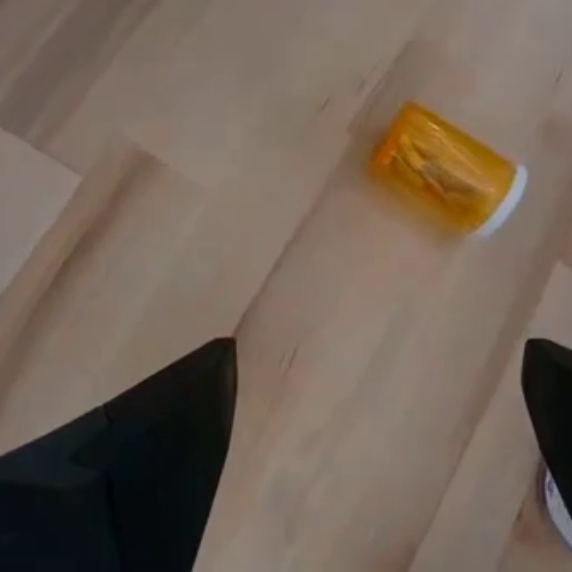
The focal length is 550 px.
Operator: is a 2 centimetres opening between the fingers wide enough for the amber yellow-lidded bottle at pixel (433, 164)?
Robot: no
Operator: Keeping the camera still, which direction would the amber yellow-lidded bottle at pixel (433, 164) have to move to be centred left-to-right in the image? Answer left or right.
Robot: left
